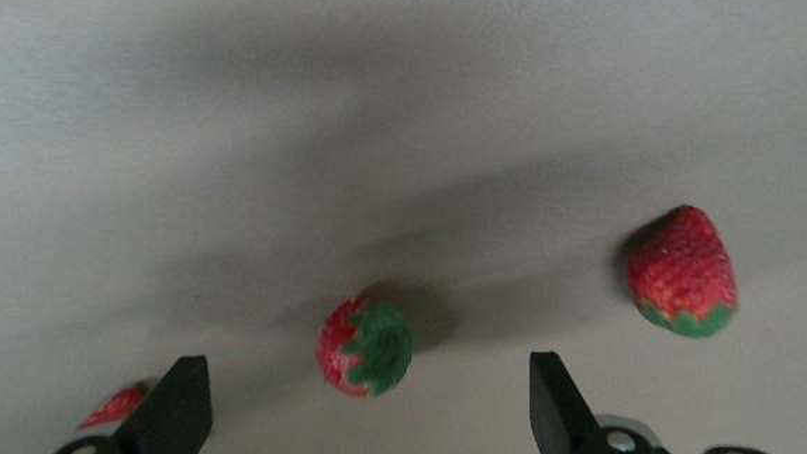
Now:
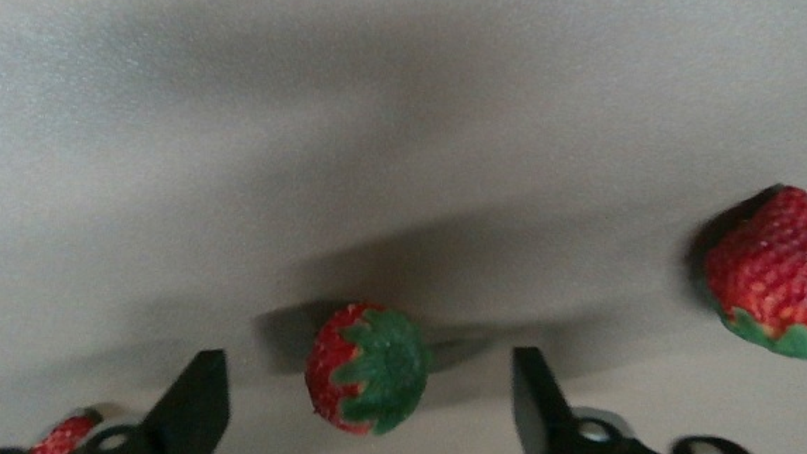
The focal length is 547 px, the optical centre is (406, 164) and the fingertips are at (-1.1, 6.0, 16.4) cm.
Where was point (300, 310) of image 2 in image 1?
[304, 273]
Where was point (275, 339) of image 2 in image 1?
[282, 294]
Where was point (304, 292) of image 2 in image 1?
[307, 258]
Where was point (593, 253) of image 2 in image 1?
[543, 257]
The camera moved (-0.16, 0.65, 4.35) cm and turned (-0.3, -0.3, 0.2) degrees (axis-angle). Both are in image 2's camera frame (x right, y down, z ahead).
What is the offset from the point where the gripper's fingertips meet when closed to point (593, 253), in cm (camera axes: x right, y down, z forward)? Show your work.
Match in image 1: (543, 257)
Lens distortion: small
Corrected for the turn = (543, 257) rotated by (0.3, 0.3, -0.2) degrees = (546, 254)
Shift in x = 546 − 593 = -47 px
Pixels from centre = 546 − 406 = 140 px
Depth = (focal length × move right − pixels from centre × move ahead) ÷ shift = (547 × (-0.16) − 140 × 4.35) ÷ (-47) = (-87.52 − 609) ÷ (-47) = -696.52 ÷ (-47) = 14.8 cm
Right of the camera = (x − centre x) × depth ÷ focal length = (593 − 406) × 14.8 ÷ 547 = 5.1 cm
Down from the camera = (y − centre y) × depth ÷ focal length = (253 − 164) × 14.8 ÷ 547 = 2.4 cm
From the fingertips = (right, down, depth) − fingertips = (5.1, 2.4, 14.8) − (-1.1, 6.0, 16.4) = (6.2, -3.6, -1.6) cm
Would closing now pinch that exact spot? no
